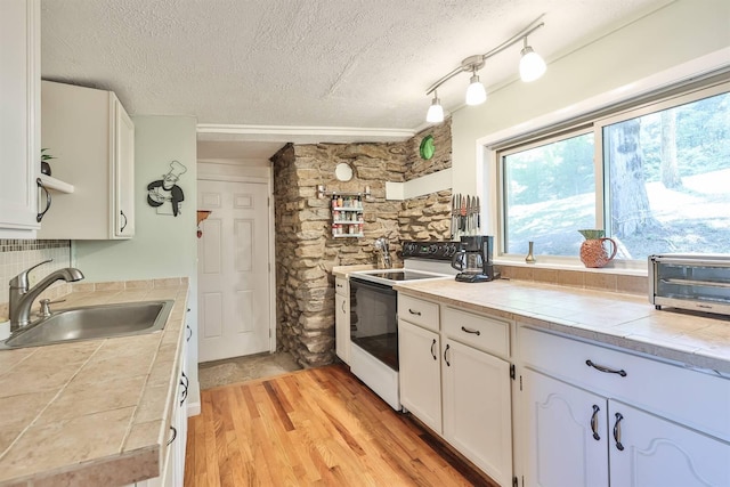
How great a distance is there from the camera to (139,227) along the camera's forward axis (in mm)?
2266

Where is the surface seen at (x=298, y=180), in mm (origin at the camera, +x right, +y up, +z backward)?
(-607, 571, -3010)

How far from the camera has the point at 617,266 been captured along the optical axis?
5.59 feet

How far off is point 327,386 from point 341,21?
8.16ft

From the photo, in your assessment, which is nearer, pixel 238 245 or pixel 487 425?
pixel 487 425

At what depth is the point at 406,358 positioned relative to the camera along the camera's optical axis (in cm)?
208

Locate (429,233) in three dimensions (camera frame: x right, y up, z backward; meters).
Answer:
(0.57, 0.09, -2.92)

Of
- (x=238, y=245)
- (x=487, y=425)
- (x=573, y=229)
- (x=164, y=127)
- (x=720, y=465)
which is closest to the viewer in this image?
(x=720, y=465)

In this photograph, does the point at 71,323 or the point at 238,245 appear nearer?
the point at 71,323

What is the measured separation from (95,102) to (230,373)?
8.00 ft

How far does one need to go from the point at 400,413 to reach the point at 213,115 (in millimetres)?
2512

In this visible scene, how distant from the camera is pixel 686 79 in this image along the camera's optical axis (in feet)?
4.60

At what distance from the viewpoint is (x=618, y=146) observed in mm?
1740

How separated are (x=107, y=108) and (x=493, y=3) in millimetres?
1897

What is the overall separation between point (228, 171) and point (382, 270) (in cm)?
199

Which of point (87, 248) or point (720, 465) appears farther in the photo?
point (87, 248)

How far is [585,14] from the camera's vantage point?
146 centimetres

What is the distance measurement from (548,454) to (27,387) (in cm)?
163

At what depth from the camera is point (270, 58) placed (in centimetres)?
172

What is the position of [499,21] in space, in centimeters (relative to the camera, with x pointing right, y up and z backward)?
(59, 98, -146)

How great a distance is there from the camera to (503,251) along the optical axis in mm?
2398

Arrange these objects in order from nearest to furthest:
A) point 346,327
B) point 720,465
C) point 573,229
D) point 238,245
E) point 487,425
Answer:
point 720,465, point 487,425, point 573,229, point 346,327, point 238,245

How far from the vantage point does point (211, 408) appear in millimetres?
2391
